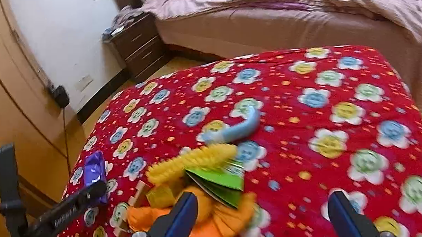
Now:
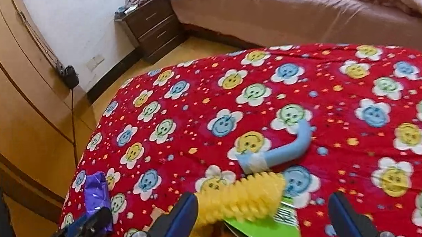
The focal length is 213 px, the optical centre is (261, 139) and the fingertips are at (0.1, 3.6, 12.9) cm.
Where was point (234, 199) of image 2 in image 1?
[193, 155]
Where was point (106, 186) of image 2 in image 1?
[103, 166]
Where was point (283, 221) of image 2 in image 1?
[231, 173]
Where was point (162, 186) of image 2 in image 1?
[146, 167]
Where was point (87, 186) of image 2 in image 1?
[87, 164]
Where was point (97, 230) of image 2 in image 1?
[93, 197]
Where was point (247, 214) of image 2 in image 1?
[202, 164]
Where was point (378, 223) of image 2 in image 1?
[315, 178]
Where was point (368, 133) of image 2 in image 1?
[309, 112]
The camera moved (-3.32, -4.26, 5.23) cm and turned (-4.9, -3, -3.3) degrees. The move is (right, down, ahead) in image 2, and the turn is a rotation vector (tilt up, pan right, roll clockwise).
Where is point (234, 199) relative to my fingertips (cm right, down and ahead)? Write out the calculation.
Same point in image 1: (193, 155)
Lens distortion: small
Corrected for the turn = (193, 155) rotated by (4.9, 3, 3.3) degrees = (205, 133)
Disparity in y = 133 - 199 = -66 px
Pixels from centre = 133 - 139 = -6 px
Depth = (focal length × move down - pixels from centre × move ahead) / disparity = (213 × (-4.26) - (-6) × 5.23) / (-66) = (-907.38 - (-31.38)) / (-66) = -876 / (-66) = 13.3 cm
Right of the camera ≈ -1.8 cm
Down from the camera ≈ 3.9 cm
From the fingertips = (right, down, depth) - fingertips = (-1.8, 3.9, 13.3) - (0.1, 3.6, 12.9) = (-1.9, 0.3, 0.4) cm
Between the fingers? yes
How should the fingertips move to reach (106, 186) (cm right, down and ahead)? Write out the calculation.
Same point in image 1: (103, 166)
Lens distortion: too large to triangulate
Depth by eye ≈ 19.8 cm
Right of the camera ≈ -18.4 cm
Down from the camera ≈ 5.6 cm
From the fingertips = (right, down, depth) - fingertips = (-18.4, 5.6, 19.8) - (0.1, 3.6, 12.9) = (-18.5, 2.0, 6.9) cm
Between the fingers? no
